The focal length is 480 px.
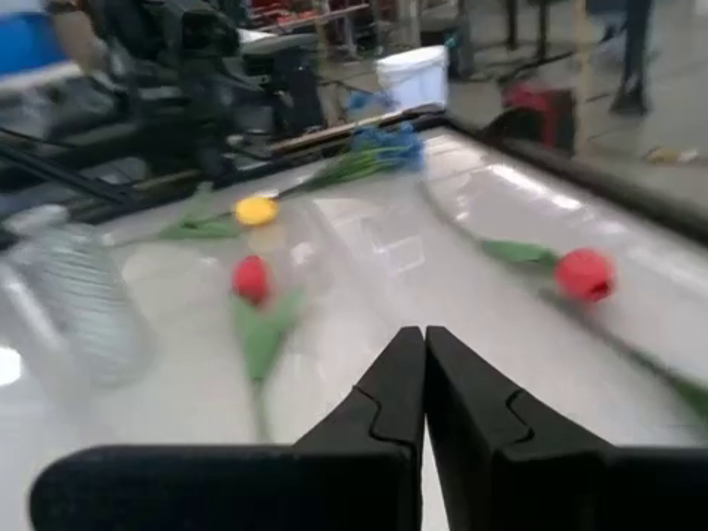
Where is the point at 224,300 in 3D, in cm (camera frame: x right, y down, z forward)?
(-11.8, 3.2, 44.4)

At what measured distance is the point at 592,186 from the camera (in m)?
0.472

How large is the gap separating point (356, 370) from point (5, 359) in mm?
331

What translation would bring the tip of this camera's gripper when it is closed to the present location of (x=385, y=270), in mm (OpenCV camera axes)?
(13, -15, 319)

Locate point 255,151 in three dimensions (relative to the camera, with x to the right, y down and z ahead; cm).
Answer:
(-15.1, -17.7, 74.7)

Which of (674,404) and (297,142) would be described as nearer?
(674,404)

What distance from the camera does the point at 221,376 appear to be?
0.351 m

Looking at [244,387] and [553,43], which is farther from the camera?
[553,43]

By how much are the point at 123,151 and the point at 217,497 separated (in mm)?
1105

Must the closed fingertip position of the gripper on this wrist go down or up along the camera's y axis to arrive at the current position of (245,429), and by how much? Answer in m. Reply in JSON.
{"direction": "down", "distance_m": 0.084}

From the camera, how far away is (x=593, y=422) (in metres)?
0.249

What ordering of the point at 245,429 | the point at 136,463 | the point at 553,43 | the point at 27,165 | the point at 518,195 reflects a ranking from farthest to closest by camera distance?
the point at 553,43
the point at 27,165
the point at 518,195
the point at 245,429
the point at 136,463

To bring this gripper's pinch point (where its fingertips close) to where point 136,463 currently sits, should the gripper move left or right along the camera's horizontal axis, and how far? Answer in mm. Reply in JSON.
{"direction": "left", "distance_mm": 32}

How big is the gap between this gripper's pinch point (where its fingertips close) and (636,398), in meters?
0.211

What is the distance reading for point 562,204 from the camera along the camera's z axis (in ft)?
1.529

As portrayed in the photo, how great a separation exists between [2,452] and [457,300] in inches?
13.26

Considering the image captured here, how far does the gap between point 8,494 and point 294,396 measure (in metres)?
0.180

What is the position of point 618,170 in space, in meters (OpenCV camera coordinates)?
(1.473, -0.530, 2.558)

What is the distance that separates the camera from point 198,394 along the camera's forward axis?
339 millimetres

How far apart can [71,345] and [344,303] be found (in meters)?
0.202

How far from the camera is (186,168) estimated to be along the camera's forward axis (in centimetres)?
76.1

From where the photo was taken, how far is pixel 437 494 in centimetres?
23.4

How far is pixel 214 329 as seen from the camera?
40.6 cm

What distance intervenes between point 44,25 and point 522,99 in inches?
96.83

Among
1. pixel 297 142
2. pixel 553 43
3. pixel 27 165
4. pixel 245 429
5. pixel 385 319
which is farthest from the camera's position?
pixel 553 43

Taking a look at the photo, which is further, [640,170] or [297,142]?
[640,170]

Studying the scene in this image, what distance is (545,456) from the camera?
0.173ft
